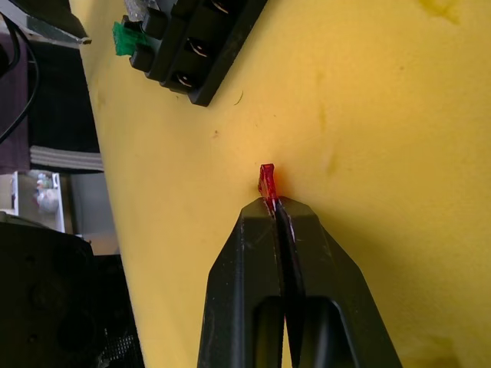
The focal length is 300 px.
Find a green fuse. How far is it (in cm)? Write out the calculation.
Position in the image: (126, 38)
Endpoints: (113, 39), (145, 39)
Span in pixels = 145 - 113 = 32 px
Actual span ~ 1.3 cm
Depth = focal length * actual span / span in pixels = 300 * 1.3 / 32 = 12.2 cm
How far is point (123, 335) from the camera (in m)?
0.279
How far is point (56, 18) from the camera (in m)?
0.149
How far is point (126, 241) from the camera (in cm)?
22.3
